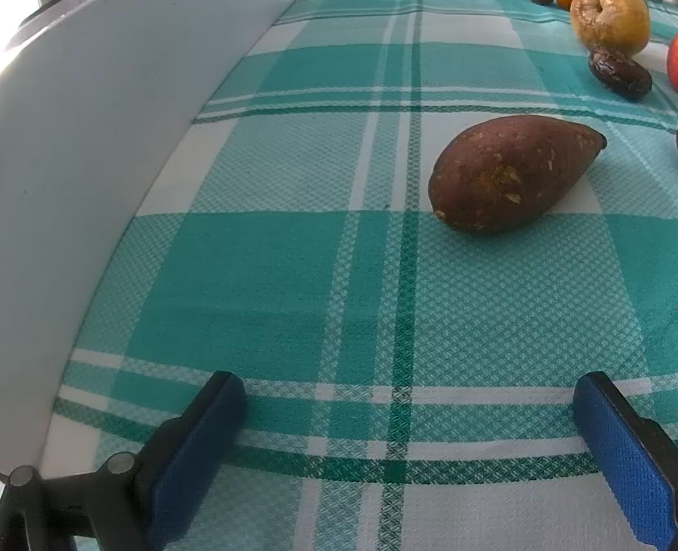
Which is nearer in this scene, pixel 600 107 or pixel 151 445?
pixel 151 445

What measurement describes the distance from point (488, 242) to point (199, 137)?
6.48 inches

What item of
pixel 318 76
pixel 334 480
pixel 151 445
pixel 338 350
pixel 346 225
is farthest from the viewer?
pixel 318 76

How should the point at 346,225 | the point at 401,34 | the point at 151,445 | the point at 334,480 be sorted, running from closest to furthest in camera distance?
the point at 151,445, the point at 334,480, the point at 346,225, the point at 401,34

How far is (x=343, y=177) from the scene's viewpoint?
16.9 centimetres

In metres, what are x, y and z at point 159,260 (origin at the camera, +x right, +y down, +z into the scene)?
(-0.074, -0.006, 0.157)

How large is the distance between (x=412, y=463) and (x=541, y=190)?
0.093 m

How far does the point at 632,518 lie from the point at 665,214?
0.130 meters

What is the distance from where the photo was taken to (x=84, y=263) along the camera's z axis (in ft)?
0.467

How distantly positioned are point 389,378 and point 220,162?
0.136 m

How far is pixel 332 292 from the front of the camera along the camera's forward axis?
0.134 m

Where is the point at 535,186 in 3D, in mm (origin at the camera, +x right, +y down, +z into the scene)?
(62, -29, 117)

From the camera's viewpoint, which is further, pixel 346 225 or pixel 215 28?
pixel 215 28

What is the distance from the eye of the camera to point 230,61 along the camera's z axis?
264mm

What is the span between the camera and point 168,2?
177 millimetres

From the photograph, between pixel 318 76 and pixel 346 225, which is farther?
pixel 318 76

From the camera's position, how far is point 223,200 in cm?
17.2

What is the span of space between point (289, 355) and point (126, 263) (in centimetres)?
9.0

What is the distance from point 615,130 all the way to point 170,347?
226 mm

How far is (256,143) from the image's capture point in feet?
0.640

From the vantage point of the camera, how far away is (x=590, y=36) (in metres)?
0.209

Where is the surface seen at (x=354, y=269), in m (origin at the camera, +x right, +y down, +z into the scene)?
(0.005, -0.002, 0.138)

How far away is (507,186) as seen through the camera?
0.116 meters
